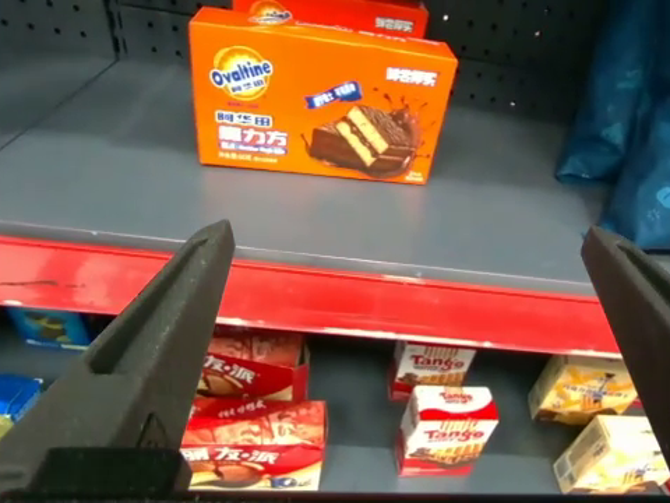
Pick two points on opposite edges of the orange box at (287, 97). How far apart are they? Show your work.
Physical size ≈ 17.4 cm
Edges: (192, 83), (442, 121)
Size in the image = √((442 − 192)² + (121 − 83)²) = 253 px
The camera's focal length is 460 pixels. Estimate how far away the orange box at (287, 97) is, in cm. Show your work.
Distance from the camera = focal length × physical size / size in the image = 460 × 17.4 / 253 = 31.6 cm
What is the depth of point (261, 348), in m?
0.566
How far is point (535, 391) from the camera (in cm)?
68.0
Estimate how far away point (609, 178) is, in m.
0.398
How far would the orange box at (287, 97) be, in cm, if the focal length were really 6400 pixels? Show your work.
Distance from the camera = focal length × physical size / size in the image = 6400 × 17.4 / 253 = 440.2 cm
